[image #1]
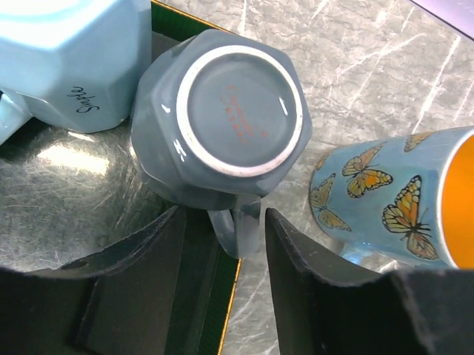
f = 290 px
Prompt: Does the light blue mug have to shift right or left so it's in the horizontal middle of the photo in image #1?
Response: Left

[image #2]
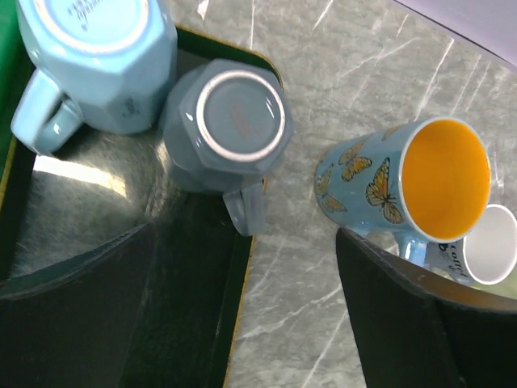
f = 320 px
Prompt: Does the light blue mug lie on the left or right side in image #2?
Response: Right

